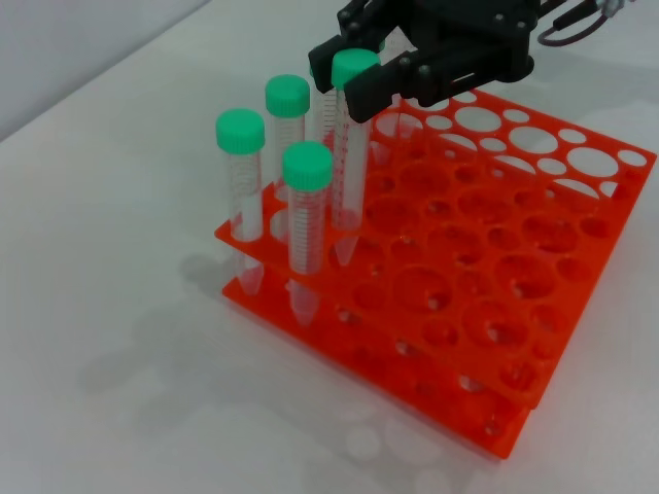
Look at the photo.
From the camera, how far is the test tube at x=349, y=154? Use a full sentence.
The test tube at x=349, y=154 has a depth from the camera of 28.6 centimetres.
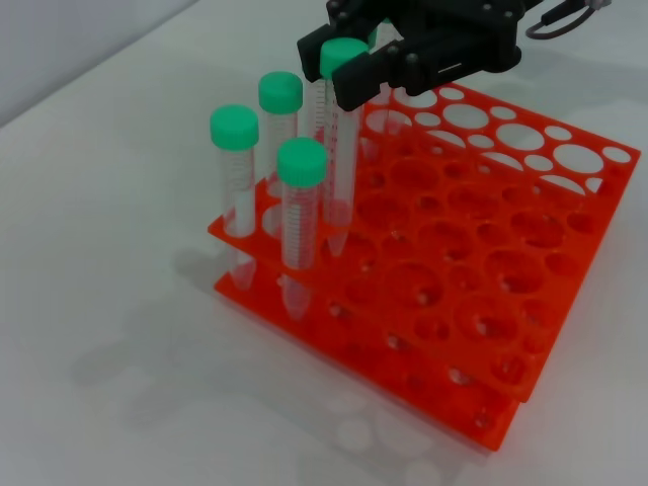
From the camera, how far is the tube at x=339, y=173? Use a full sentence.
The tube at x=339, y=173 has a depth from the camera of 29.7 centimetres.
